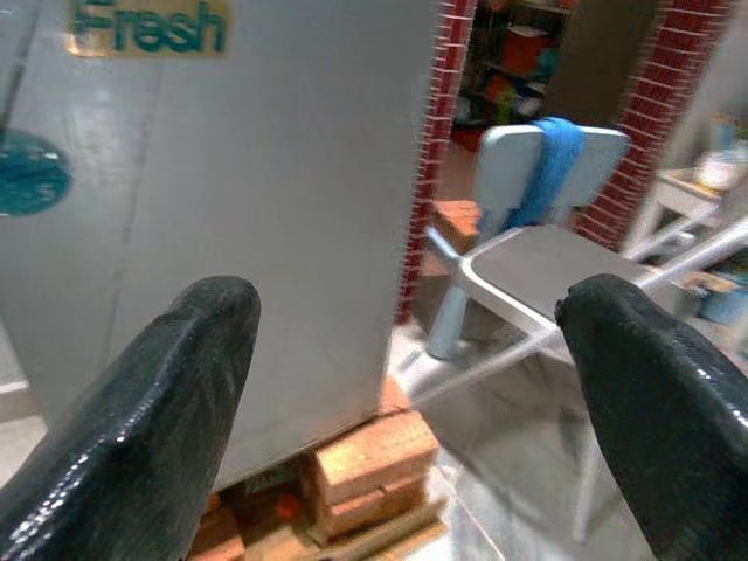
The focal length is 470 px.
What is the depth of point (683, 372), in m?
0.07
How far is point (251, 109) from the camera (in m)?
0.42
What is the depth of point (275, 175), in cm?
47.4
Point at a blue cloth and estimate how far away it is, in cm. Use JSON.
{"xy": [562, 145], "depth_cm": 94.8}
